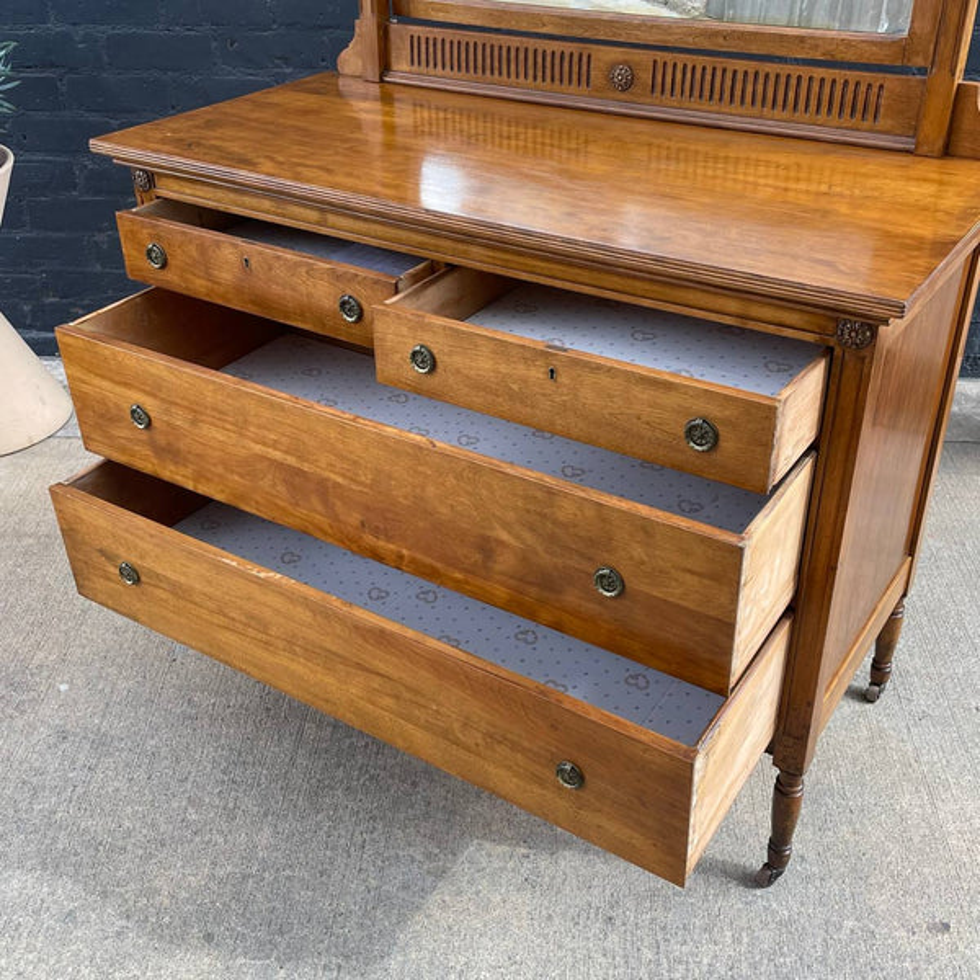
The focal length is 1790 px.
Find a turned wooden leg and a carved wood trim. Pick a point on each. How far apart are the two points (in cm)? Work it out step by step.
Turned wooden leg: at (781, 827), depth ≈ 248.2 cm
Carved wood trim: at (660, 84), depth ≈ 261.4 cm
Difference across the image ≈ 107.3 cm
Depth difference = 261.4 - 248.2 = 13.2 cm
Total distance = √(difference across the image² + depth difference²) = √(107.3² + 13.2²) = 108.1 cm
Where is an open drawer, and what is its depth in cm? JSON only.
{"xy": [438, 487], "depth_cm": 228.4}
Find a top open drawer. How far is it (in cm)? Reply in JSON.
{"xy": [610, 373], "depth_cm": 213.4}
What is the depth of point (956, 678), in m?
2.901
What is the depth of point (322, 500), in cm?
244.1
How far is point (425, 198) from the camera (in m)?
2.328
